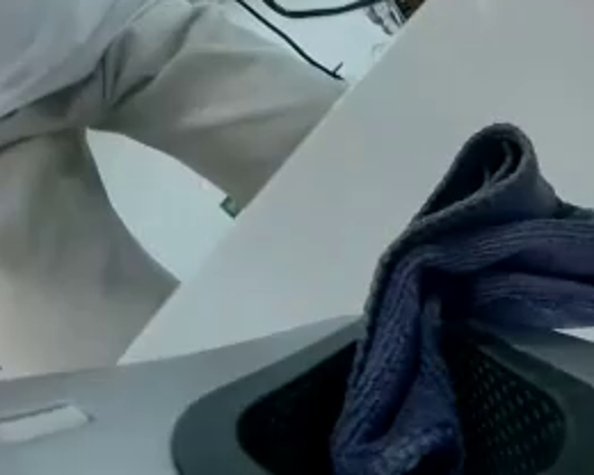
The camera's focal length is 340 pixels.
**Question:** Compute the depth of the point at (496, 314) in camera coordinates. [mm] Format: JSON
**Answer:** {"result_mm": 86}

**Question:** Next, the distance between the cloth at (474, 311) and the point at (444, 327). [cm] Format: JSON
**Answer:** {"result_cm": 1.0}

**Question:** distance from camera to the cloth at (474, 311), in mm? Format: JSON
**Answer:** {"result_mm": 89}

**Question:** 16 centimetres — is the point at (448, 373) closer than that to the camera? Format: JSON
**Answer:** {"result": true}

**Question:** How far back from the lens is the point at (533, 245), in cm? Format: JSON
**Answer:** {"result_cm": 7.4}

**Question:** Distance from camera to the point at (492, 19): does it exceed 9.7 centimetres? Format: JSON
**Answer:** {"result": true}

